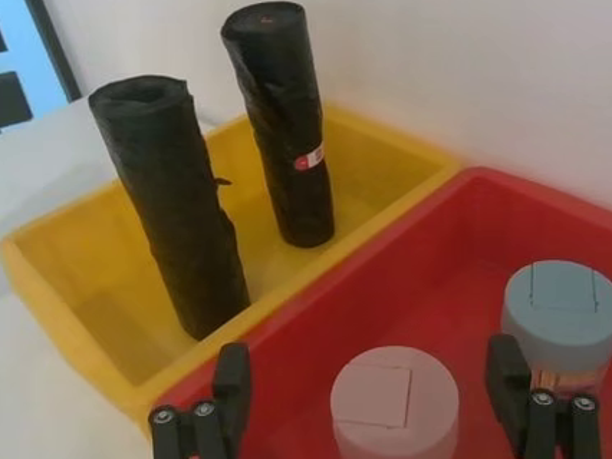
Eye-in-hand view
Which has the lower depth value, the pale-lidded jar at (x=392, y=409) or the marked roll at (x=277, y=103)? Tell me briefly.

The pale-lidded jar, by the look of it.

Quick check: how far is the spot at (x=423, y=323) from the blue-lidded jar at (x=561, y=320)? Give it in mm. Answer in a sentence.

It's about 116 millimetres.

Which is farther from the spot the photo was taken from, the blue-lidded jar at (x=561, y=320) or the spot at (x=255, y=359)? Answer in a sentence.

My answer is the spot at (x=255, y=359).

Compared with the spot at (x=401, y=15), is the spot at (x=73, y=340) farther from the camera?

no

